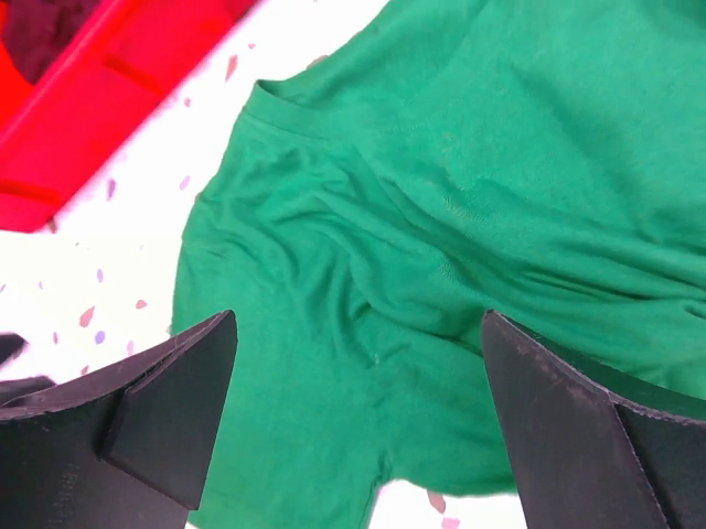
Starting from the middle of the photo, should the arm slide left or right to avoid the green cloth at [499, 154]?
Left
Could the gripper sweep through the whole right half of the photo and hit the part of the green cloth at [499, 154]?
Yes
